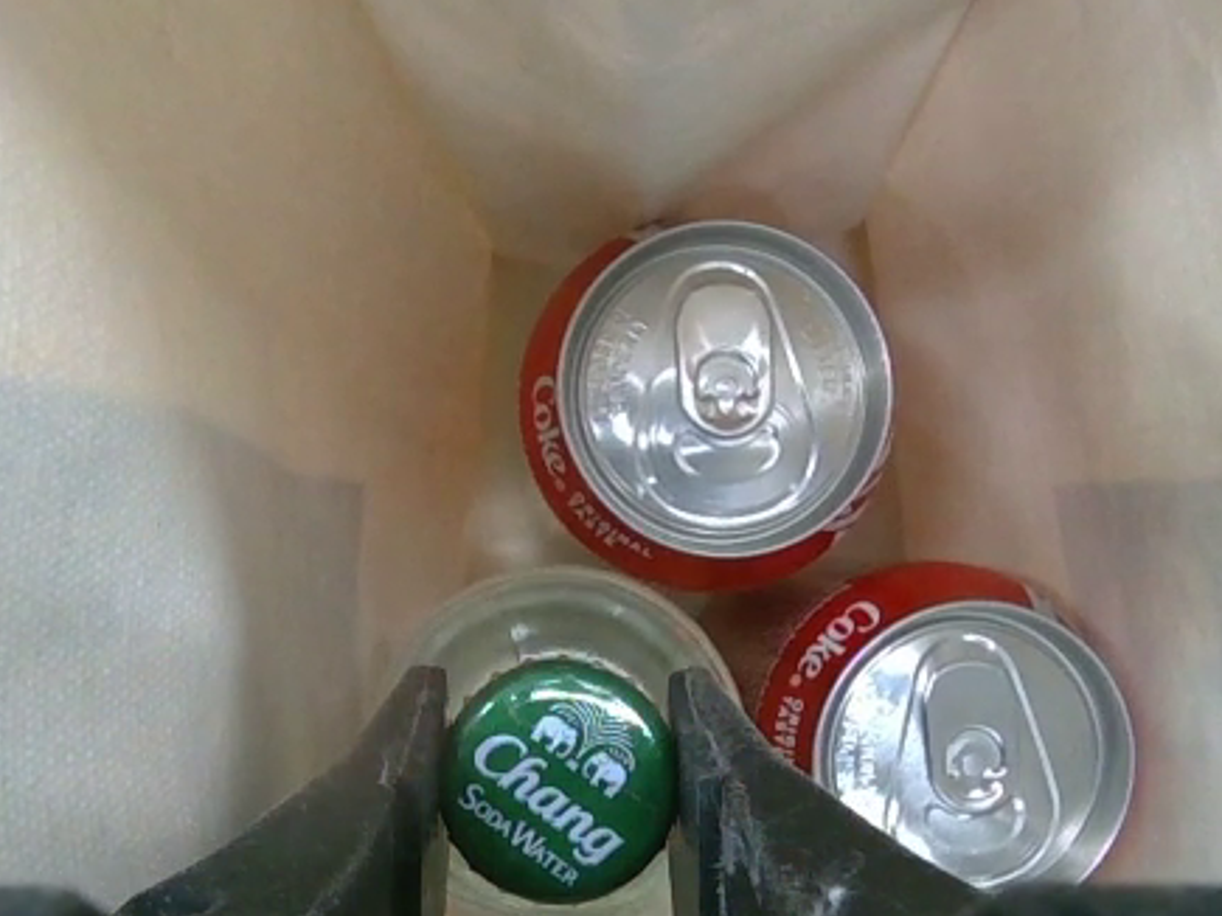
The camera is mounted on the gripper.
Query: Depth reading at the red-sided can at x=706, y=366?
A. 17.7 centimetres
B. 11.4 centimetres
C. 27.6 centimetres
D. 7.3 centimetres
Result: A
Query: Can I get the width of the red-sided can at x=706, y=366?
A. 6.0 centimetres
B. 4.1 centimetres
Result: A
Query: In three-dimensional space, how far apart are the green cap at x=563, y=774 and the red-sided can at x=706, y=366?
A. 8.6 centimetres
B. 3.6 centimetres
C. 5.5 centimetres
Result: A
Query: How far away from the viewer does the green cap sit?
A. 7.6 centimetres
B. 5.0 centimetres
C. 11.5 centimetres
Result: C
